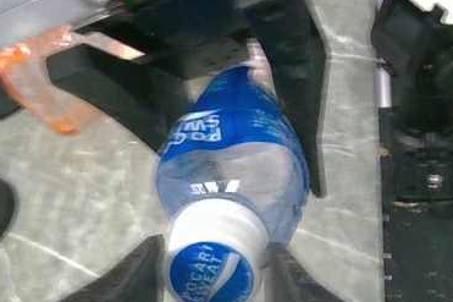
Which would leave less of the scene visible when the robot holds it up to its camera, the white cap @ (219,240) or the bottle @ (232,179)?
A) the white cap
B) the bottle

B)

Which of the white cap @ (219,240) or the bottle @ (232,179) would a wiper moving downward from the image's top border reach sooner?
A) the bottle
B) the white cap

A)

